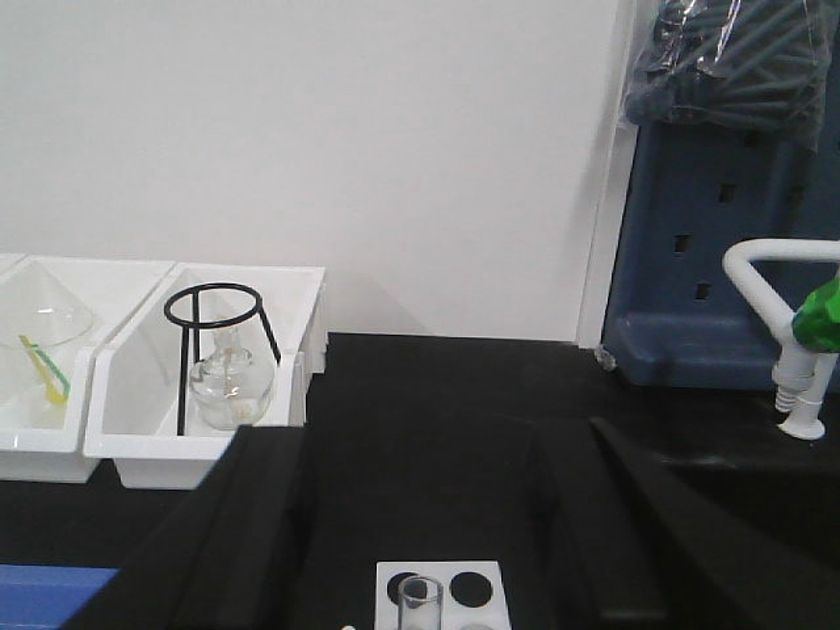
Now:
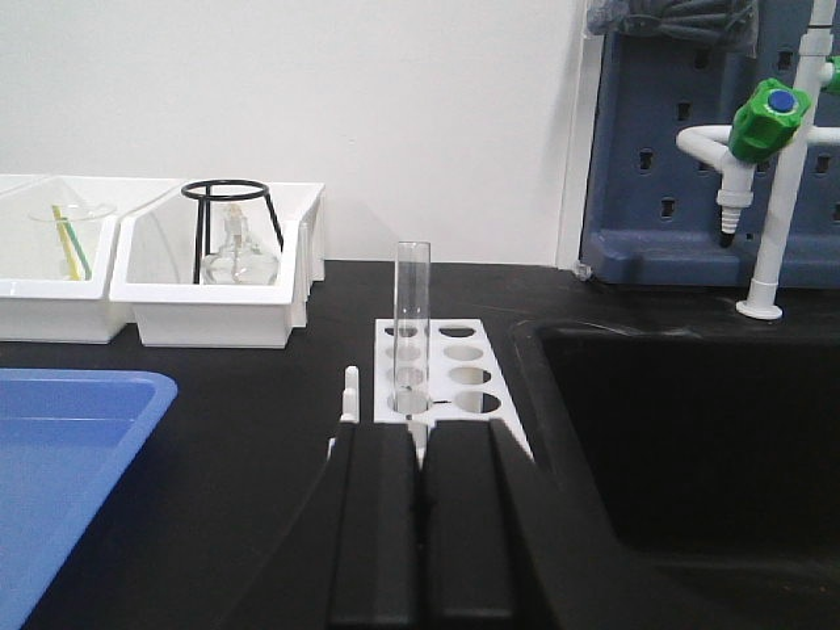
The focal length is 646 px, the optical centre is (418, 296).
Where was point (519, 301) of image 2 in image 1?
[536, 405]
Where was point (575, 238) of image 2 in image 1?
[598, 312]
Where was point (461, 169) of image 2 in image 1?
[475, 243]
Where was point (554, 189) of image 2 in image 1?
[577, 265]
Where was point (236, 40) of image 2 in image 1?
[226, 105]
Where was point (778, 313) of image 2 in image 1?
[821, 430]
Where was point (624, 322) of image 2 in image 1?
[651, 443]
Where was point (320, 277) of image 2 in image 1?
[321, 369]
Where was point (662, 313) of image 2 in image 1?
[693, 427]
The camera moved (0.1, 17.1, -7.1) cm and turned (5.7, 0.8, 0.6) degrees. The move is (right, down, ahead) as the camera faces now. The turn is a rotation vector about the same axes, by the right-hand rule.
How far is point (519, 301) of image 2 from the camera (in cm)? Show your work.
In image 1: (536, 405)
Lens distortion: small
With the camera's turn undone = (536, 405) rotated by (-5.7, -0.8, -0.6) degrees = (531, 471)
Disparity in y = 471 - 301 = 170 px
Pixels from centre = 471 - 296 = 175 px
Depth = (focal length · move down - pixels from centre · move ahead) / disparity = (646 · 17.1 - 175 · (-7.1)) / 170 = (11046.6 - (-1242.5)) / 170 = 12289.1 / 170 = 72.3 cm
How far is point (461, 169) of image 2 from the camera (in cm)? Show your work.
In image 1: (475, 243)
Lens distortion: small
With the camera's turn undone = (475, 243) rotated by (-5.7, -0.8, -0.6) degrees = (466, 307)
Disparity in y = 307 - 169 = 138 px
Pixels from centre = 307 - 296 = 11 px
Depth = (focal length · move down - pixels from centre · move ahead) / disparity = (646 · 17.1 - 11 · (-7.1)) / 138 = (11046.6 - (-78.1)) / 138 = 11124.7 / 138 = 80.6 cm
